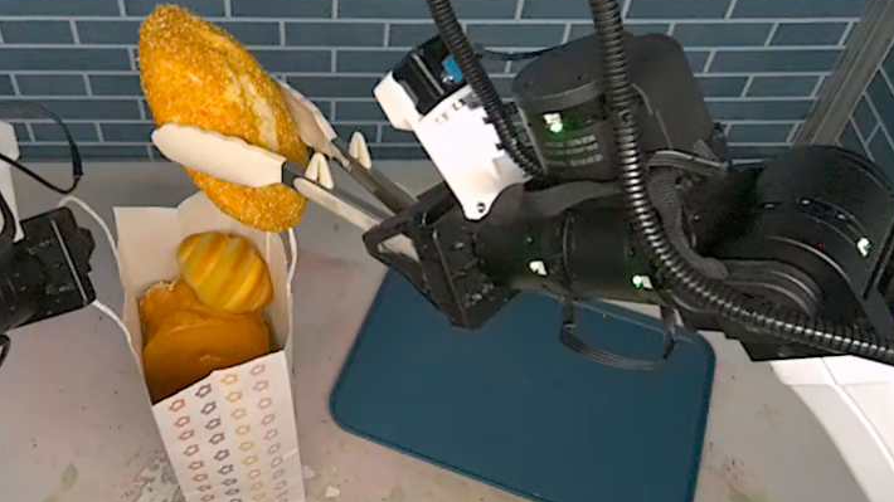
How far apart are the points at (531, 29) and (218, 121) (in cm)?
62.2
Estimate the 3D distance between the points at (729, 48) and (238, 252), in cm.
69.7
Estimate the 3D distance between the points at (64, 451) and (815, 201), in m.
0.807
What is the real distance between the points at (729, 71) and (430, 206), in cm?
84.1
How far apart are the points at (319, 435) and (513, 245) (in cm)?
56.8
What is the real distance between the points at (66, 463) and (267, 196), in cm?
47.7
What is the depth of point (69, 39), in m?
1.139
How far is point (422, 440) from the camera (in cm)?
97.9
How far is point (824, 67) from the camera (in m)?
1.164
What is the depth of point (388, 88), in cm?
49.4
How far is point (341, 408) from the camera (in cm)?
100.3
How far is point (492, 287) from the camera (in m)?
0.505
